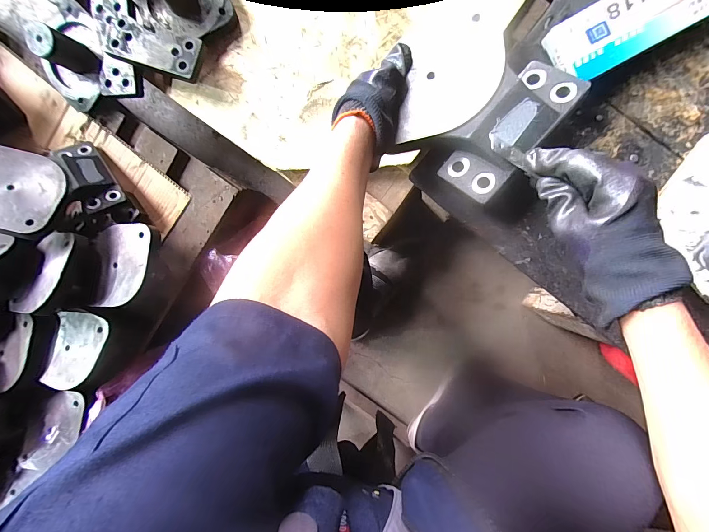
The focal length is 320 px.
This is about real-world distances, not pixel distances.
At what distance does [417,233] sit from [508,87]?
0.352m

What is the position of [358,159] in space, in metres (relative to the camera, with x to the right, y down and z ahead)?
(0.004, -0.090, 0.275)

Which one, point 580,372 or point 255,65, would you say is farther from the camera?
point 580,372

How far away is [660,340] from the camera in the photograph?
235mm

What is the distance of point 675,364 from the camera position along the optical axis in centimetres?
22.9

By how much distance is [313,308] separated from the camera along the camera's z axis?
184 millimetres

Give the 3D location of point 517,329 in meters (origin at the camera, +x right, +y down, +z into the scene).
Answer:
(0.323, 0.127, 0.645)

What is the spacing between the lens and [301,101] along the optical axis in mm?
515

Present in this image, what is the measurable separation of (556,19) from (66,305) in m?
0.739

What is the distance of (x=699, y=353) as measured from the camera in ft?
0.735

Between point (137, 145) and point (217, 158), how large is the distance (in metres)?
0.139

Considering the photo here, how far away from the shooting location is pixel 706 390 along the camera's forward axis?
21.7cm

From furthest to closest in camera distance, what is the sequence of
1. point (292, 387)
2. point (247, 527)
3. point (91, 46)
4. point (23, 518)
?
point (91, 46)
point (292, 387)
point (247, 527)
point (23, 518)

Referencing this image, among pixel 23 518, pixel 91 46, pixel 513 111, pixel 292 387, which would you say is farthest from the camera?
pixel 91 46

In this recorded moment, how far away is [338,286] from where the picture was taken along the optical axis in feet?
0.659

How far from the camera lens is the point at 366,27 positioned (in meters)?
0.498

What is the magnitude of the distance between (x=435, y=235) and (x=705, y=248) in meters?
0.375

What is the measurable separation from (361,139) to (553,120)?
7.12 inches

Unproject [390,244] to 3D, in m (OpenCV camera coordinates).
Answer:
(0.071, -0.043, 0.634)

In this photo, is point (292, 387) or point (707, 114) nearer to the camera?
point (292, 387)

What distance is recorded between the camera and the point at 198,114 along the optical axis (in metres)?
0.520

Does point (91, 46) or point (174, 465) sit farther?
point (91, 46)

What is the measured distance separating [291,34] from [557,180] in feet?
1.504
